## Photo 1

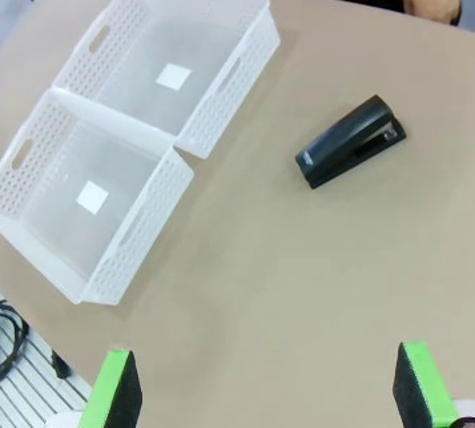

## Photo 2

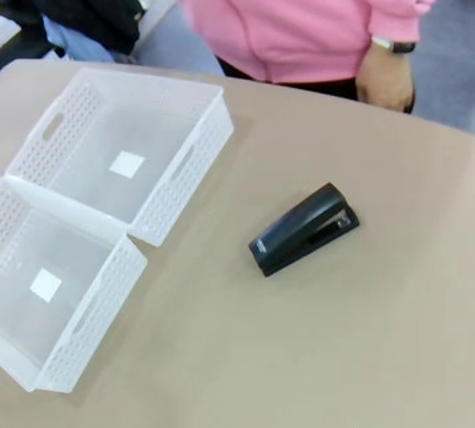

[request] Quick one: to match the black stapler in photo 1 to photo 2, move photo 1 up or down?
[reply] down
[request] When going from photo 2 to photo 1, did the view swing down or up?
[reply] down
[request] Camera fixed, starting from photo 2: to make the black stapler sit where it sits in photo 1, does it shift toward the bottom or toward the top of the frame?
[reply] toward the top
